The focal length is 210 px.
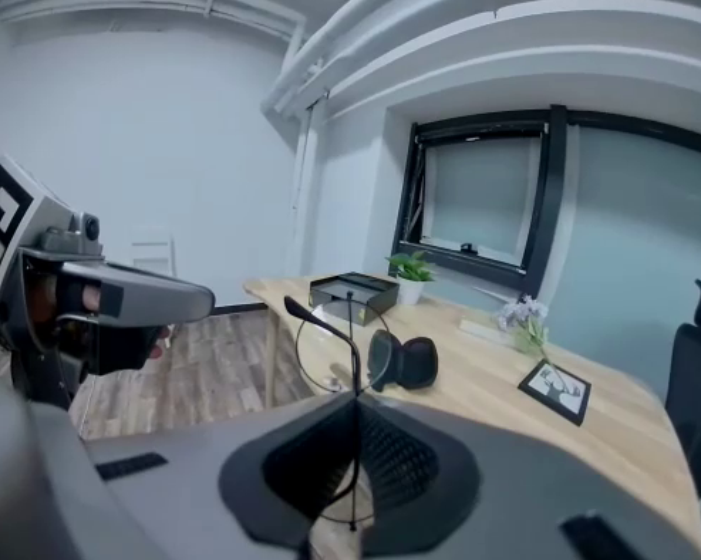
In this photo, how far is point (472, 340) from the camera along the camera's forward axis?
550 millimetres

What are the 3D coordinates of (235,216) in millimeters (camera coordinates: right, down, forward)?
(-1059, -587, 1836)

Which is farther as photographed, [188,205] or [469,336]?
[188,205]

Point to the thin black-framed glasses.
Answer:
[320,326]

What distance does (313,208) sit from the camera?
1867 mm

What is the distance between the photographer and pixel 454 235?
137.8 cm

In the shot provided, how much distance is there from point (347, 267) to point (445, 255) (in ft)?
2.243

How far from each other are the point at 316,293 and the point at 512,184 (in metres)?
1.242

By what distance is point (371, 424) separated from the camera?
8.9 cm

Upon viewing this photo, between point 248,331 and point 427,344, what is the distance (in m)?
1.752

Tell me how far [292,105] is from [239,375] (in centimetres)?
214.1

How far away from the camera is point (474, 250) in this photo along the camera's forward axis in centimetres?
127.5

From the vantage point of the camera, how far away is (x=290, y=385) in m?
1.254

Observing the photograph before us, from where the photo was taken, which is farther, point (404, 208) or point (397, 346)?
point (404, 208)

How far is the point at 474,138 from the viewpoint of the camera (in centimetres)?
102.2

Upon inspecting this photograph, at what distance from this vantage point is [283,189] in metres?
2.016

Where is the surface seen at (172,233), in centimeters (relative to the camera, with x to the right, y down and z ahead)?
(-152.7, -41.1, 155.7)

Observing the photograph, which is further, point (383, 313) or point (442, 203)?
point (442, 203)
